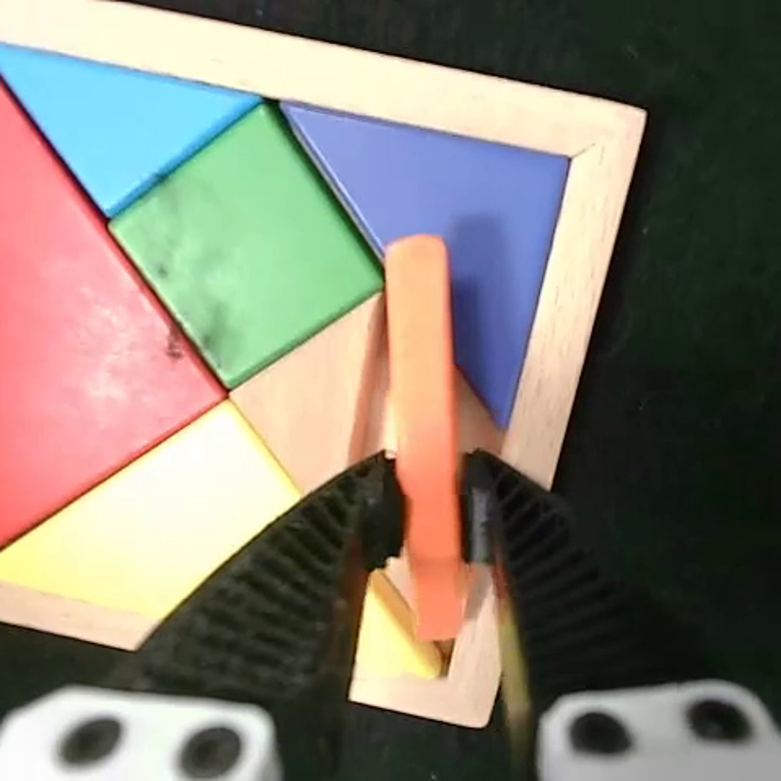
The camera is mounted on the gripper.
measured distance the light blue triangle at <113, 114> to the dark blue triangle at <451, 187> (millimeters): 60
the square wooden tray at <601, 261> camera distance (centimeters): 12.9
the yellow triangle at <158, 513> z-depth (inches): 5.9
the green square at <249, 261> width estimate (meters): 0.037
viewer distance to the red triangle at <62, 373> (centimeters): 14.3
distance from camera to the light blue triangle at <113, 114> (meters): 0.129
